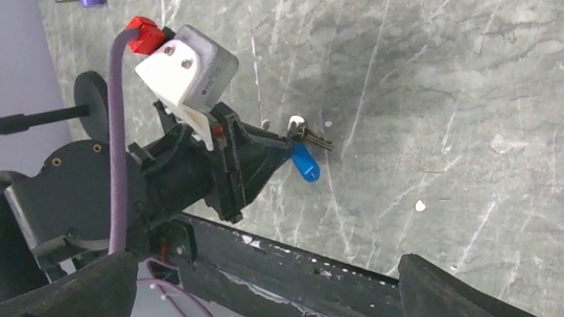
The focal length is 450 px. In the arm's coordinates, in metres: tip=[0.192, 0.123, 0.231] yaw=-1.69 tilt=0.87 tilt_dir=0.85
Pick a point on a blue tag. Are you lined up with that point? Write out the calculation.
Blue tag: pixel (305, 165)
Going straight down, the gripper lands at: (515, 129)
Offset right in the picture ~ -0.176 m
Offset up in the picture ~ -0.067 m
Picture right, in the arm's axes = (cos(yaw), sin(yaw)) = (cos(-1.69), sin(-1.69)) = (-0.119, -0.993)
Picture up, in the arm's axes = (-sin(yaw), cos(yaw)) = (0.993, -0.119)
Move = offset right * picture right + offset up * picture up = -0.176 * (-0.119, -0.993) + (-0.067) * (0.993, -0.119) = (-0.046, 0.183) m
Target = tip + move = (0.192, 0.123) + (-0.046, 0.183) = (0.146, 0.306) m
Length of the move = sqrt((-0.046)**2 + 0.183**2) = 0.189 m
Lined up (within 0.02 m)? 0.189 >= 0.02, so no
